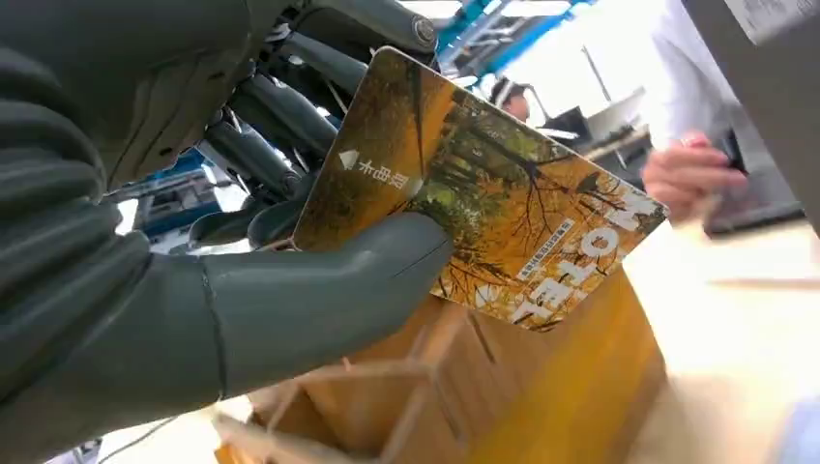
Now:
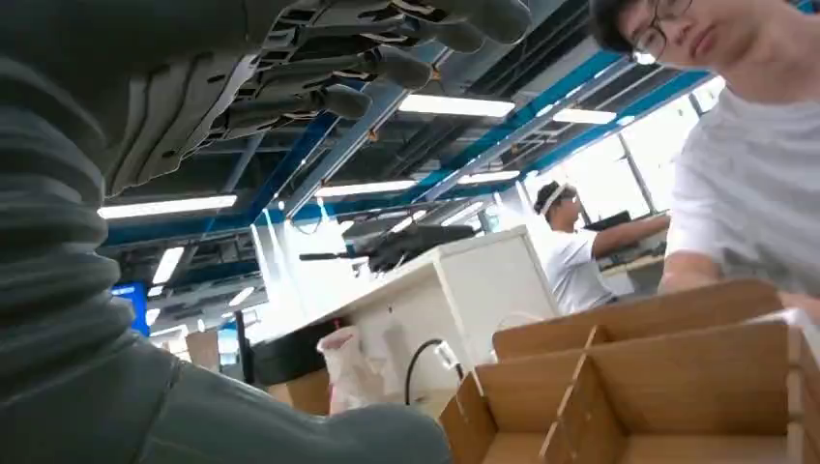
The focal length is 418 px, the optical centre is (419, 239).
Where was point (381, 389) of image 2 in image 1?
hidden
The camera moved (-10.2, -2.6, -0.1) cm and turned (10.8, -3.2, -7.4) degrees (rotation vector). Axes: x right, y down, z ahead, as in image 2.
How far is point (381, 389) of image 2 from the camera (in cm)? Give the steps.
Match in image 1: hidden, so can't triangulate
Depth by eye ≈ 93.1 cm
